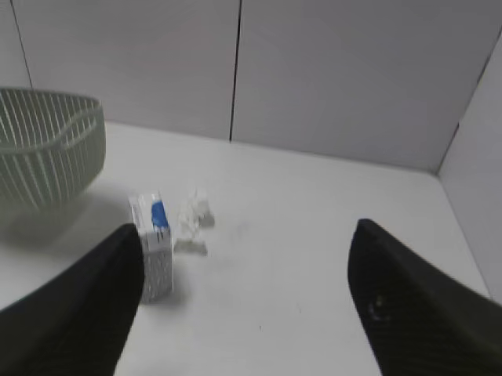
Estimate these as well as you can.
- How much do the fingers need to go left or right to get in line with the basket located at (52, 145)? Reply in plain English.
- 8.1 inches to the left, roughly.
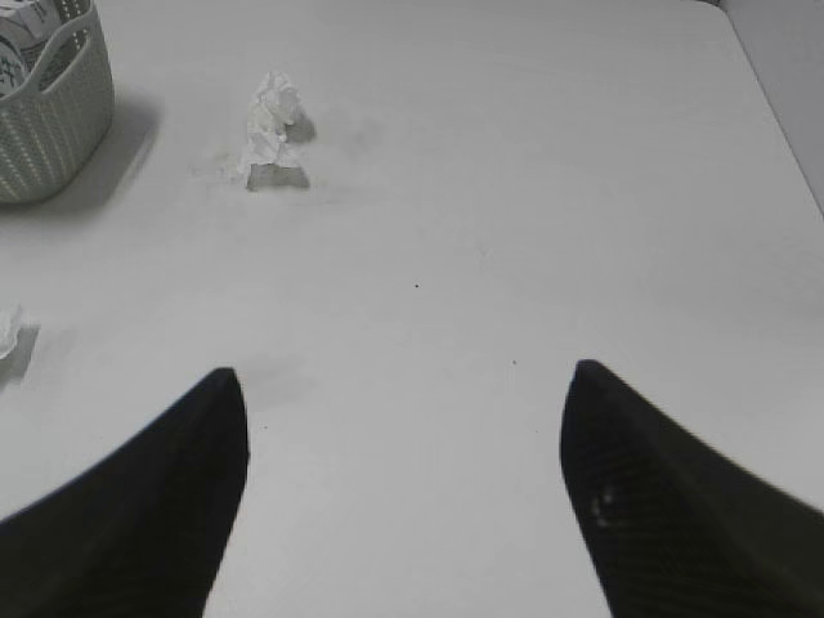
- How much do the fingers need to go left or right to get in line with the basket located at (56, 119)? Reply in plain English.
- 8.6 inches to the left, roughly.
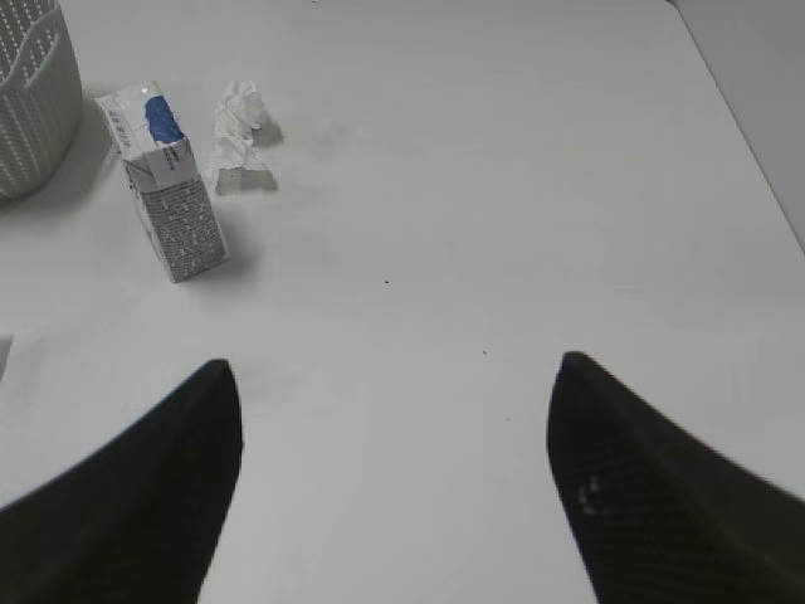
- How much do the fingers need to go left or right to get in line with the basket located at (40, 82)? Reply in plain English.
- 9.0 inches to the left, roughly.
